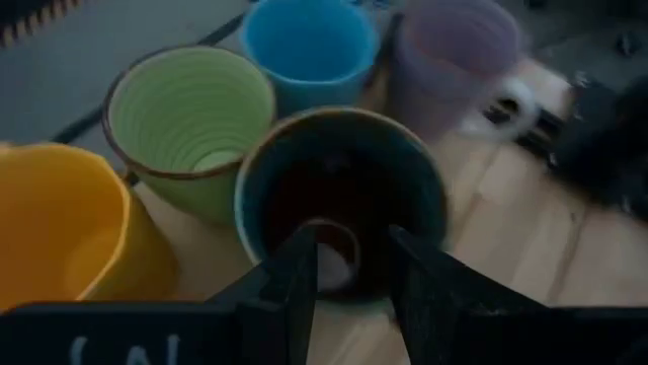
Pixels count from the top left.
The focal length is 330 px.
### Sideways, where's the blue mug at pixel (309, 51) compared to the fingertips? Tell me briefly.
23 mm to the left to line up with the blue mug at pixel (309, 51).

### Does the direction the gripper faces take it within 50 mm of the lilac mug at pixel (456, 55)?
No.

### how much do we shift the wrist sideways to center the fingers on the orange mug at pixel (56, 233)
Tell me briefly.
Around 161 mm to the left.

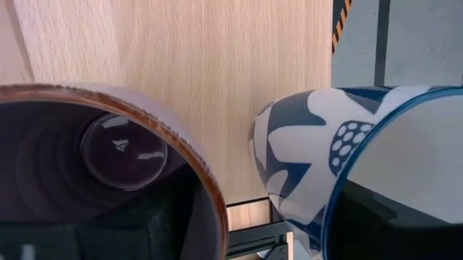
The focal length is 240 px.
### Sideways, where's the blue-and-white patterned mug at pixel (318, 155) compared to the fingertips? Tell me briefly.
20 mm to the right to line up with the blue-and-white patterned mug at pixel (318, 155).

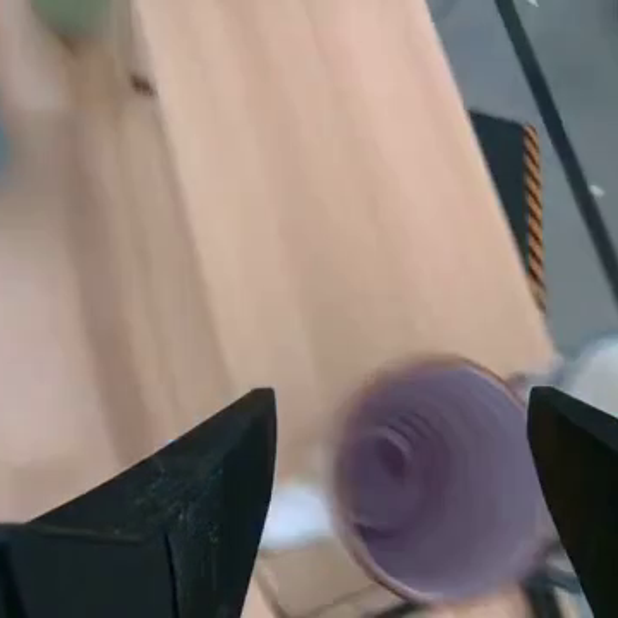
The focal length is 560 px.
### Sideways, where's the lilac mug at pixel (433, 476) compared to the fingertips? Tell me briefly.
24 mm to the right to line up with the lilac mug at pixel (433, 476).

